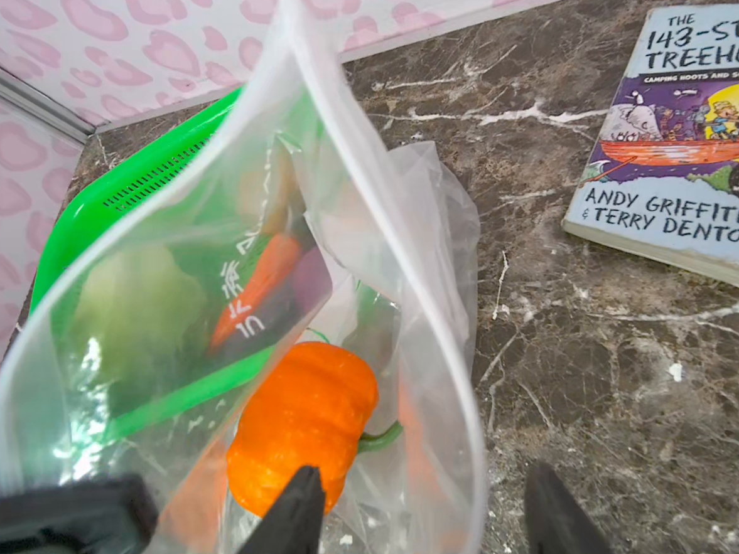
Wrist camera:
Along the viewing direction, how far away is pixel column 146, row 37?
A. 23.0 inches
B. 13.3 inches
A
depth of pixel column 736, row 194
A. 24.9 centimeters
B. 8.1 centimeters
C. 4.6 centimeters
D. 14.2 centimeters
A
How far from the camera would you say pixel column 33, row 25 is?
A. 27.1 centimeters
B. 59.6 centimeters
B
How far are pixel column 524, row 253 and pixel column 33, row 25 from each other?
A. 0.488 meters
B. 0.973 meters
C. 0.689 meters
C
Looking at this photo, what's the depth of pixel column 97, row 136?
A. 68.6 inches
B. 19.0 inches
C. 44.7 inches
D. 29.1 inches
D
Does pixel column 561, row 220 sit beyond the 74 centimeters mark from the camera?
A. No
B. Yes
A
